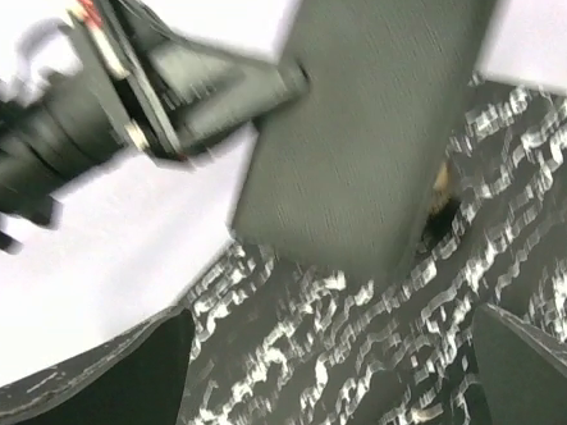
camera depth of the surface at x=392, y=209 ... 25.9 cm.
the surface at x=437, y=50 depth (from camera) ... 25.7 cm.
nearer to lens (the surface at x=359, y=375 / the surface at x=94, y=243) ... The surface at x=359, y=375.
